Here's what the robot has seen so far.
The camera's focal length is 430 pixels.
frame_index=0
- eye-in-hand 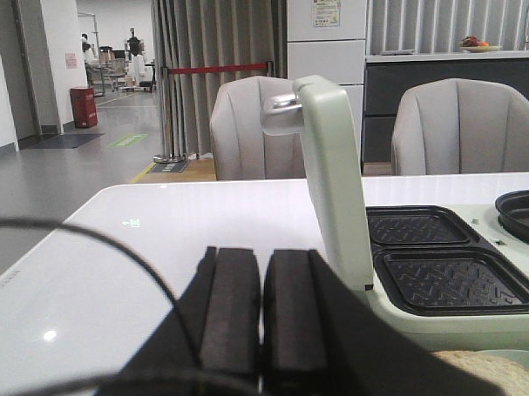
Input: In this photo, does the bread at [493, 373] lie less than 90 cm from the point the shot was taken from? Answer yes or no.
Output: Yes
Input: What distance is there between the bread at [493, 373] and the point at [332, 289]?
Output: Around 33.6 cm
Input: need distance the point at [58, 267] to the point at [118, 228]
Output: Around 13.0 cm
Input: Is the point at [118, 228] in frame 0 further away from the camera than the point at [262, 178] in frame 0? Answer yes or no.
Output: No
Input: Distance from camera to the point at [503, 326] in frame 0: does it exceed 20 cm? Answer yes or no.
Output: Yes
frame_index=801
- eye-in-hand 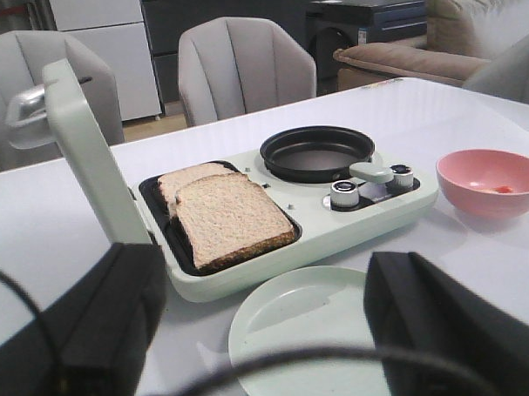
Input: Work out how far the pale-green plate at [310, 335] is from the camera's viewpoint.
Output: Around 41.4 cm
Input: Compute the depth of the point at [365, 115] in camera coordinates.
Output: Around 94.8 cm
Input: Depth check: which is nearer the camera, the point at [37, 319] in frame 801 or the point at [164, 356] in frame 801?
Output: The point at [37, 319] in frame 801
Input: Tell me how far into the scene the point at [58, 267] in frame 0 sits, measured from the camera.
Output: Around 58.4 cm
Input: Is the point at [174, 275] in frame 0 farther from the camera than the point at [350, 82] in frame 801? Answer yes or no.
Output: No
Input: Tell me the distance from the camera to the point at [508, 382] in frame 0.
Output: Around 35.2 cm
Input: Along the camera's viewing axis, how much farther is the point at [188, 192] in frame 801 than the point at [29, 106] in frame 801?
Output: Around 8.5 cm
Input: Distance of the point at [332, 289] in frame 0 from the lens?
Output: Around 9.2 cm
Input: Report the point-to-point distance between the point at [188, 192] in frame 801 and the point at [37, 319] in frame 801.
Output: Around 42.7 cm
